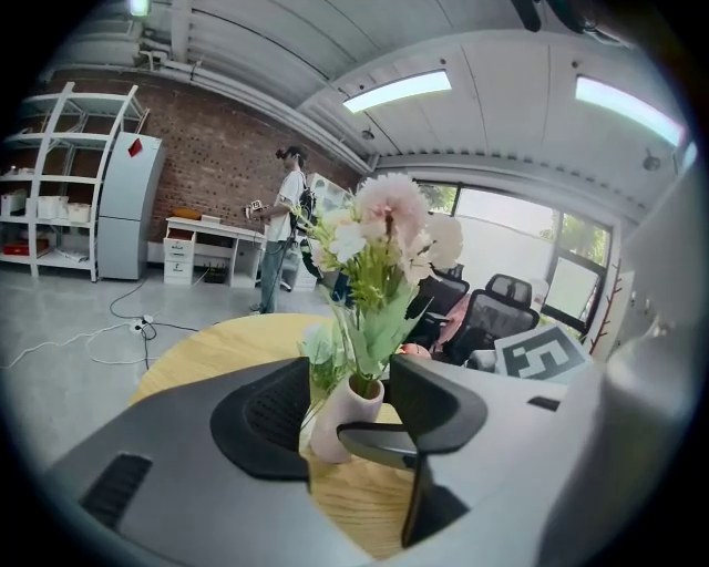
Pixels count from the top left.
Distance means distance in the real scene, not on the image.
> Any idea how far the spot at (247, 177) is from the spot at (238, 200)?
1.2 feet
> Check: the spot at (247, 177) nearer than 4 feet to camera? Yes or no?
No
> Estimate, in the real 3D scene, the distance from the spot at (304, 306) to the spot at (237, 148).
7.8 feet
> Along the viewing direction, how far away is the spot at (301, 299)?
7.5 feet
